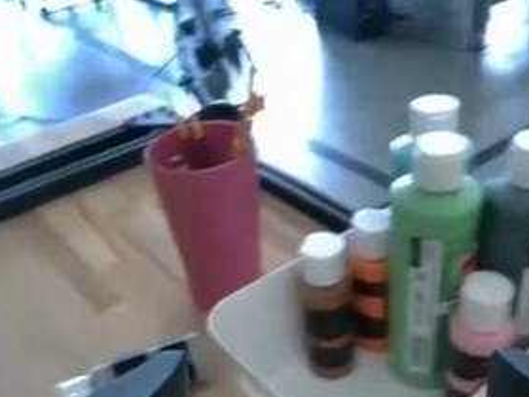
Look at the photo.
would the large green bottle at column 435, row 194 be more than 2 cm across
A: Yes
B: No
A: Yes
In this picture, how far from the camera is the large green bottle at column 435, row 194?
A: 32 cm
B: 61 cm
A: 32 cm
